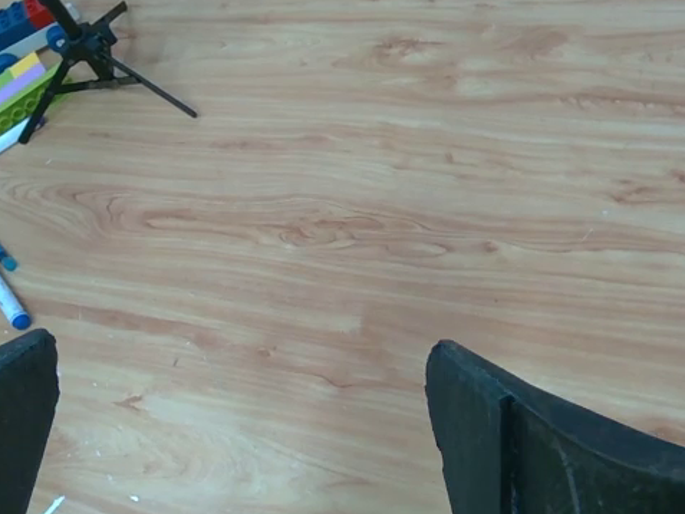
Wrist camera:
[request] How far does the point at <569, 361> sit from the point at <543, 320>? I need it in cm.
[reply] 3.1cm
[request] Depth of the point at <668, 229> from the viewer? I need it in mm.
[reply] 454mm
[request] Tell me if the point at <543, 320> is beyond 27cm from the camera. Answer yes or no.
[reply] yes
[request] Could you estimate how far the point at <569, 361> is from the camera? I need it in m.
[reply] 0.426m
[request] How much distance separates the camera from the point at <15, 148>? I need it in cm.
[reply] 58.8cm
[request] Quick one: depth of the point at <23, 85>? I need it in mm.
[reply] 578mm
